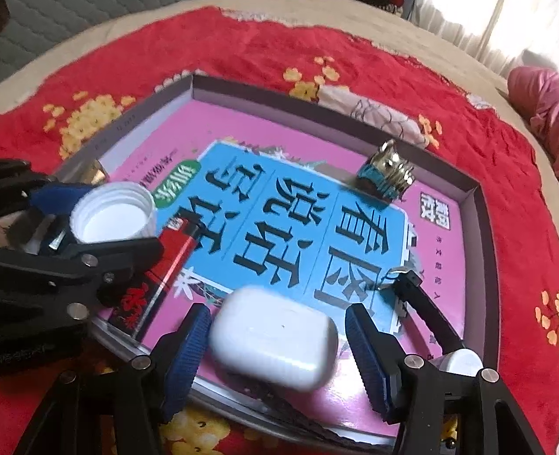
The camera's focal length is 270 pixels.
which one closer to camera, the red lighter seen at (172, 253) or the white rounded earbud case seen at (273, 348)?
The white rounded earbud case.
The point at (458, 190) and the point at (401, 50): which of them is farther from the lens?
The point at (401, 50).
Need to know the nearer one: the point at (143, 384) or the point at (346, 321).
The point at (143, 384).
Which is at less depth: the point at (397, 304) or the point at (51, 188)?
The point at (51, 188).
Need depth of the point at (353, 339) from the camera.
9.9 cm.
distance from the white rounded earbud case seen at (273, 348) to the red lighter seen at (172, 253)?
7.5 cm.
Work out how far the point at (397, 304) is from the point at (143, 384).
14.5 cm.
